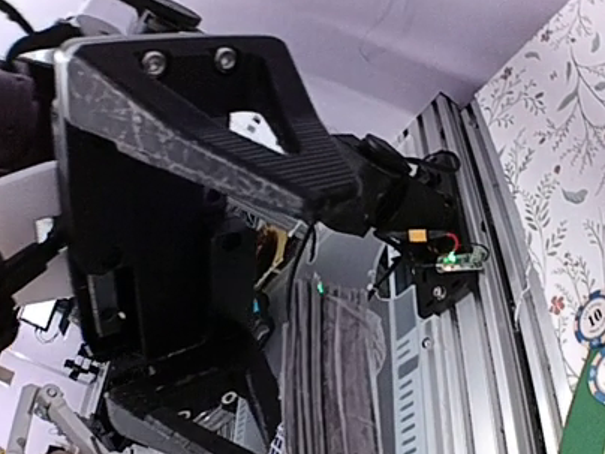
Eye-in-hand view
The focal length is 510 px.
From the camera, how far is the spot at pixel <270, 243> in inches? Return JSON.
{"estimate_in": 32.2}
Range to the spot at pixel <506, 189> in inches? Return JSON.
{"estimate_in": 17.3}
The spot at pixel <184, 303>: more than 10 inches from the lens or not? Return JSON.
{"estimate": false}
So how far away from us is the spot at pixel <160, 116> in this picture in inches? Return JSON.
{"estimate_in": 4.1}
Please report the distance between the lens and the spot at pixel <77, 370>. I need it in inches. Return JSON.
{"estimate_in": 133.6}
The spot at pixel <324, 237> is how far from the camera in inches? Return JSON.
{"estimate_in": 29.6}
